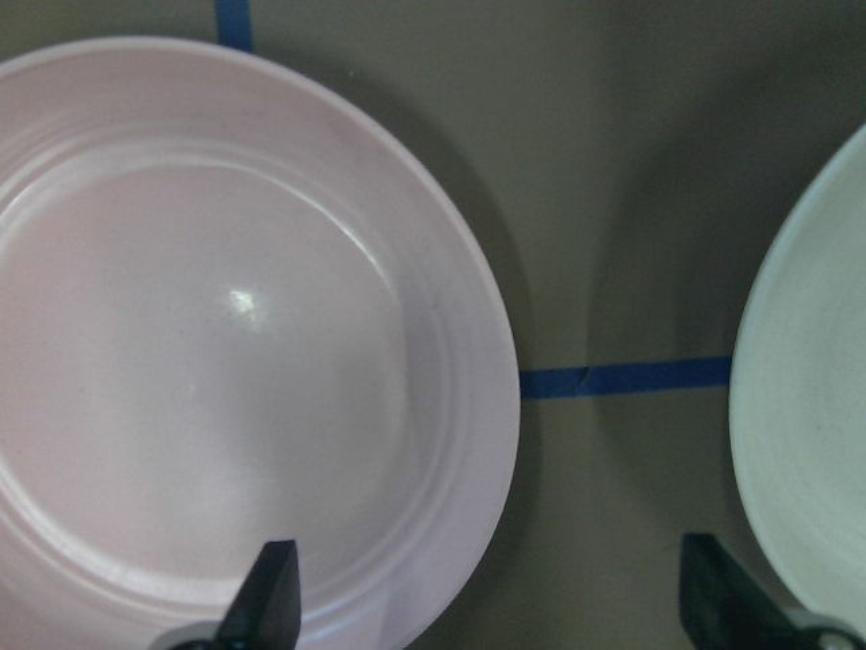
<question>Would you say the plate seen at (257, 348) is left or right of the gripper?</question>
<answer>left</answer>
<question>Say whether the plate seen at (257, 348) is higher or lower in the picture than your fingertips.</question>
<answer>higher</answer>
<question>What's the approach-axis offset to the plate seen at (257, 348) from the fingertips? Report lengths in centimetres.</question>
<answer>roughly 4.6 centimetres</answer>
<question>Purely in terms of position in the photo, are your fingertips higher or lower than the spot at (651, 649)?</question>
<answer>higher</answer>
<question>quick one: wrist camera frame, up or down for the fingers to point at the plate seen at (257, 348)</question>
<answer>up</answer>
